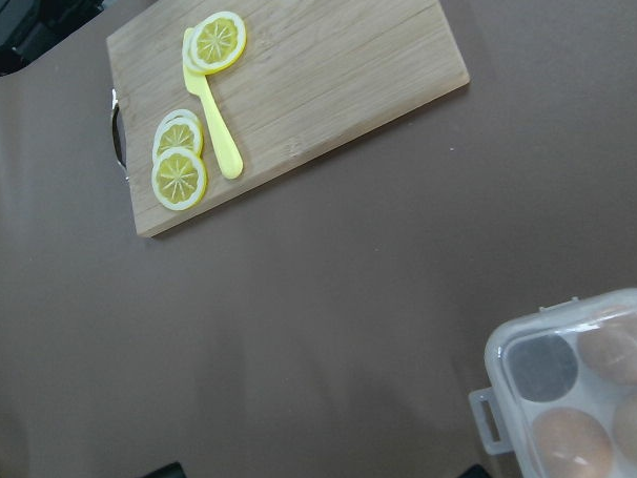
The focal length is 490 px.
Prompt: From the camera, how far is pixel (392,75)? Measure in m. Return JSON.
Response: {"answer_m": 0.375}

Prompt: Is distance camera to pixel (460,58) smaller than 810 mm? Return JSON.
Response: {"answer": true}

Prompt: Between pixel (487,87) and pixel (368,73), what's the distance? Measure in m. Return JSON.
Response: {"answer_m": 0.091}

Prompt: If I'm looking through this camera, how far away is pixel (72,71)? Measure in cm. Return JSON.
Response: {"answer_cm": 59.2}

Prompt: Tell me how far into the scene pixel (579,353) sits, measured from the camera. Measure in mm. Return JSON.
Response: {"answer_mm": 264}

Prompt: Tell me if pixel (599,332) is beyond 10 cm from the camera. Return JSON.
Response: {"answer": true}

